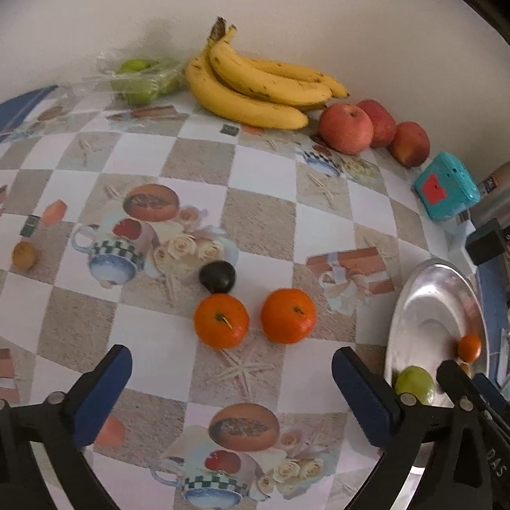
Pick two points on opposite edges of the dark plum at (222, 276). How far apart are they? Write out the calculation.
Physical size ≈ 2.7 cm
Endpoints: (198, 277), (235, 276)
Size in pixels = √((235 - 198)² + (277 - 276)²) = 37 px
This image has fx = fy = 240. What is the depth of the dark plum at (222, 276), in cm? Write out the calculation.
Distance = focal length × physical size / size in pixels = 240 × 2.7 / 37 = 17.5 cm
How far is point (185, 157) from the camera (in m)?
0.222
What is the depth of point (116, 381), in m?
0.087
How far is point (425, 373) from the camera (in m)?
0.148
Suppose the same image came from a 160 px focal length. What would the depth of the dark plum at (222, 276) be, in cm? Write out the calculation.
Distance = focal length × physical size / size in pixels = 160 × 2.7 / 37 = 11.7 cm
